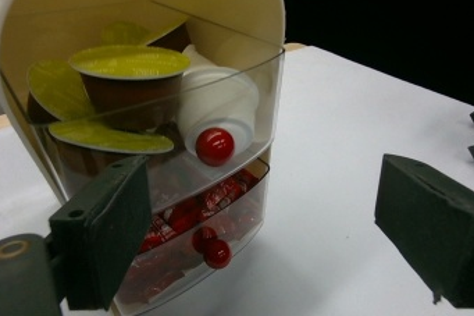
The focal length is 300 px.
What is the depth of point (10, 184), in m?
0.305
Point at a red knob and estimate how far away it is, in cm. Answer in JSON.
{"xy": [214, 148], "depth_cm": 12.7}
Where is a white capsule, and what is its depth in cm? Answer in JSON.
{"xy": [220, 110], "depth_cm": 14.6}
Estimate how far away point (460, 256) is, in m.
0.067
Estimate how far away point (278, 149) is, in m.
0.361
